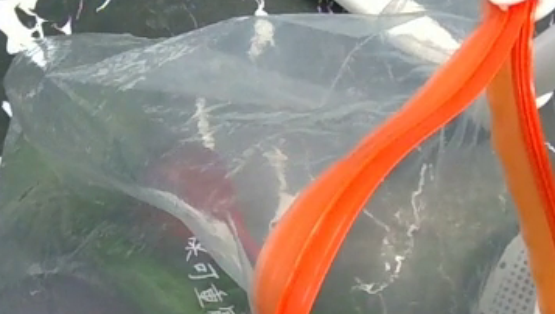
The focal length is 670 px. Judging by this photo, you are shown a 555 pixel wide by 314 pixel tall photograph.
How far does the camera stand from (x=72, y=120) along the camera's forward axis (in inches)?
12.99

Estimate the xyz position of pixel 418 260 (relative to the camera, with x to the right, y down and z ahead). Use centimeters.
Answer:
(7.6, 5.5, 35.3)

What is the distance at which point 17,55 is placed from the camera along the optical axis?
0.350 meters

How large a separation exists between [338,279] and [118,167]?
0.407ft

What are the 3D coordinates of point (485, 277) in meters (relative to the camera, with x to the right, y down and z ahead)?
(0.113, 0.065, 0.356)

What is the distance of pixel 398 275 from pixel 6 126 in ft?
0.702

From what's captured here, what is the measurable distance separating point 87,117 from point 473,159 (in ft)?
0.671

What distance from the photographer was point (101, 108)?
32.5 cm

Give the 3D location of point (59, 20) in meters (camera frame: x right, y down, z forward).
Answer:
(-0.112, -0.069, 0.359)

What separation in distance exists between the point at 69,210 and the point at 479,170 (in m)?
0.218

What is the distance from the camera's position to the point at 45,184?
32.9 centimetres

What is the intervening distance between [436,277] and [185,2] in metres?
0.198

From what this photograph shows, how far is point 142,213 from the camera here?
1.034 feet

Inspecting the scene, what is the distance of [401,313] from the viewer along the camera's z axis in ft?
1.131

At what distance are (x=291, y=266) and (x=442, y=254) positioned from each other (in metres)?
0.255

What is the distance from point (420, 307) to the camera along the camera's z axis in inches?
13.66

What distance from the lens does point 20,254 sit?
1.055ft

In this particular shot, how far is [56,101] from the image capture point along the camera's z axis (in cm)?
33.5
